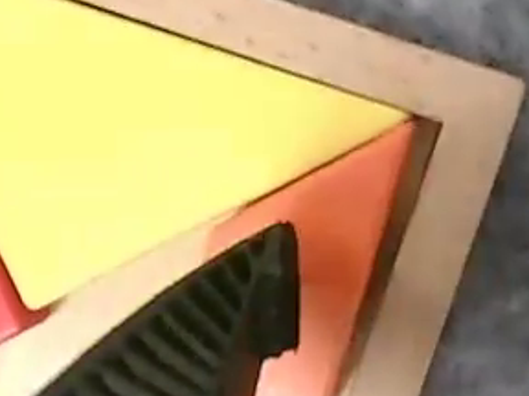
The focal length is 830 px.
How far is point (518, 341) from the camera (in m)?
0.130
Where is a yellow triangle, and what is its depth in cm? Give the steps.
Position in the image: (101, 134)
Opposite edges: (34, 307), (129, 22)
Size in pixels = √((129 − 34)² + (307 − 22)²) = 300 px
Physical size ≈ 5.0 cm
Depth = focal length × physical size ÷ size in pixels = 830 × 5.0 ÷ 300 = 13.8 cm
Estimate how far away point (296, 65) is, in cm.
12.5
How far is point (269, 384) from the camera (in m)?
0.130
